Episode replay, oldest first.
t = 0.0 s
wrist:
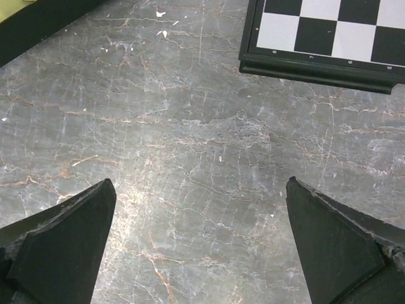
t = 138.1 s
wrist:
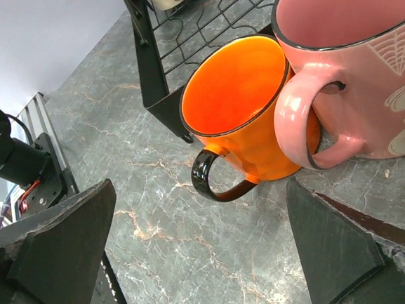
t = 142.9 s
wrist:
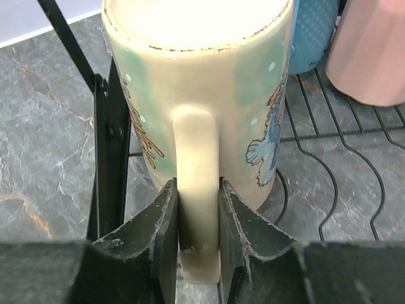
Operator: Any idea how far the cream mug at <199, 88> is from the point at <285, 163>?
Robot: about 16.9 cm
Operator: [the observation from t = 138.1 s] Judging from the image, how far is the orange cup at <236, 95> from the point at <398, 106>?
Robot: about 13.0 cm
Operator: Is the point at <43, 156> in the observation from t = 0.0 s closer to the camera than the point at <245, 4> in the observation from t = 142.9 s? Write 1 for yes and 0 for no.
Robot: 0
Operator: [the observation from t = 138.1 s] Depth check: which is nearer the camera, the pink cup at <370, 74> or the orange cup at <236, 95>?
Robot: the pink cup
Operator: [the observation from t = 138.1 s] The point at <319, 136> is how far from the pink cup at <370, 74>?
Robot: about 10.8 cm
